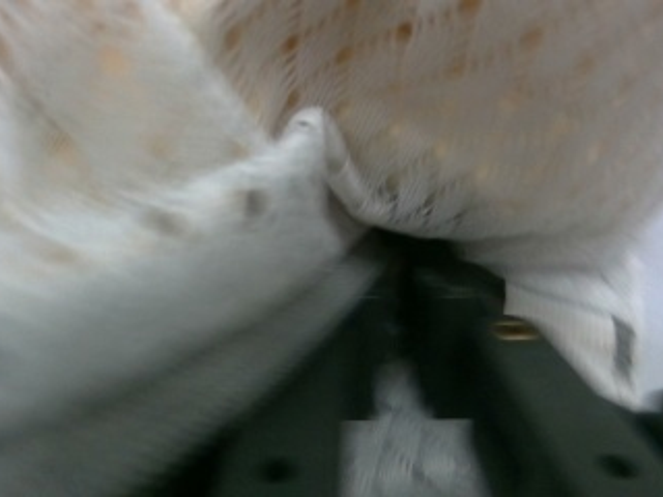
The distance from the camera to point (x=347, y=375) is 2.5 inches.
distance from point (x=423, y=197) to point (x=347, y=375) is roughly 1.5 inches
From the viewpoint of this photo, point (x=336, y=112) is 3.2 inches away.
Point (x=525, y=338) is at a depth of 2.7 inches.
